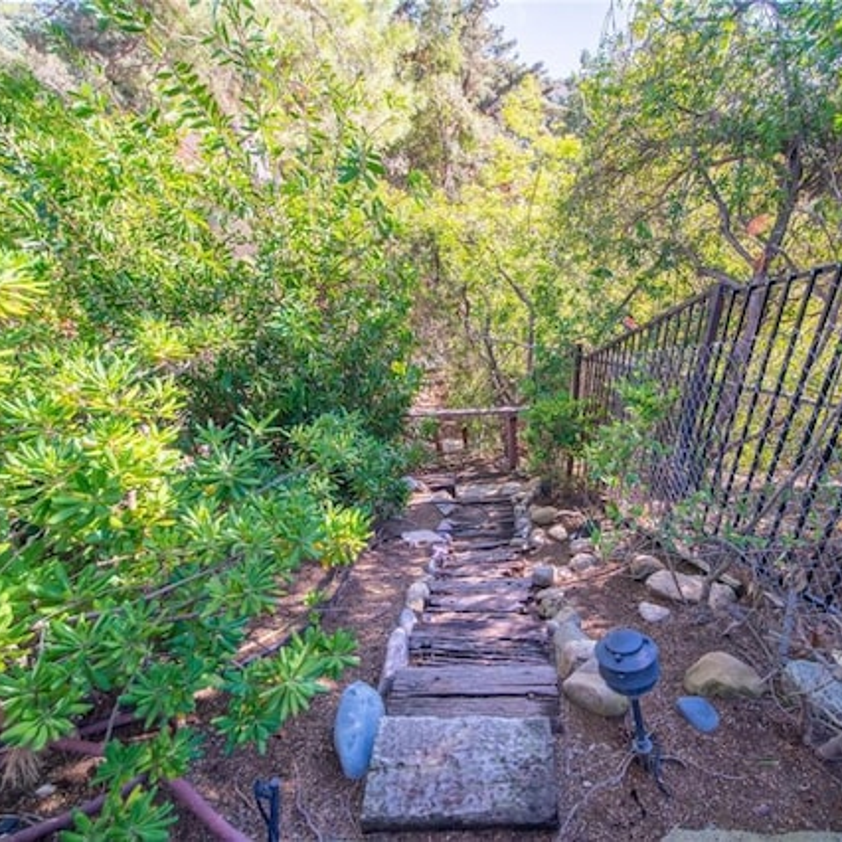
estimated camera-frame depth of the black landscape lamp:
5.4 feet.
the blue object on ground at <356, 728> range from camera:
6.6 feet.
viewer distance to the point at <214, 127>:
8.6 feet.
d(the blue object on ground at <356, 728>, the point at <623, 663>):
3.4 feet.
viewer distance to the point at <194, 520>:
4.9 feet.
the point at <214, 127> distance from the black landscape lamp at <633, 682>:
9.7 feet.
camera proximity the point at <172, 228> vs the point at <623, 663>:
The point at <623, 663>.
